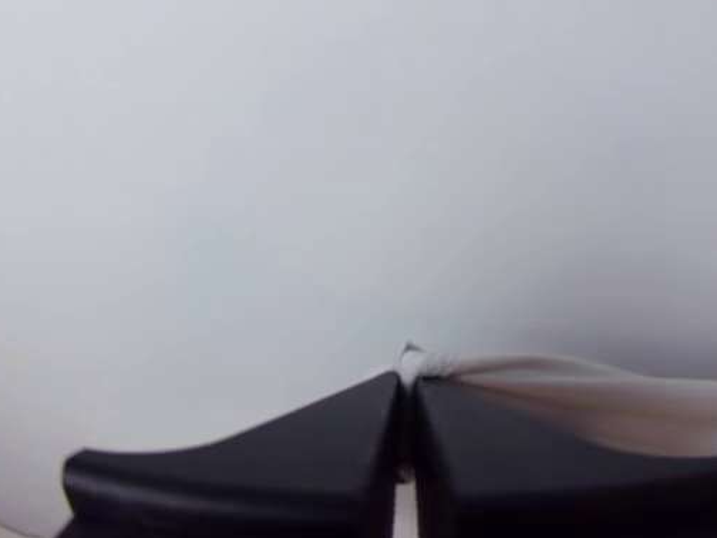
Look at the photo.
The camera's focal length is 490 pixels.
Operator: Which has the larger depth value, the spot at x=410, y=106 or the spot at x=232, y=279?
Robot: Looking at the spot at x=410, y=106 and the spot at x=232, y=279, the one further back is the spot at x=232, y=279.
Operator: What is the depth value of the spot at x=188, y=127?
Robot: The spot at x=188, y=127 appears at a camera distance of 38.4 cm.
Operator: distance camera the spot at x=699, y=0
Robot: From the lens, the spot at x=699, y=0 is about 30.1 cm away.
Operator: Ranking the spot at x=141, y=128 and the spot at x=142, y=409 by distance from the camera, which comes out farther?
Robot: Between the spot at x=142, y=409 and the spot at x=141, y=128, the one that lies farther from the camera is the spot at x=142, y=409.
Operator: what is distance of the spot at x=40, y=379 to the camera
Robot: From the look of it, the spot at x=40, y=379 is 51.0 cm from the camera.
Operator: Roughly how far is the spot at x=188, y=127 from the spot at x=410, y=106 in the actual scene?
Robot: The straight-line distance between the spot at x=188, y=127 and the spot at x=410, y=106 is 18.5 cm.
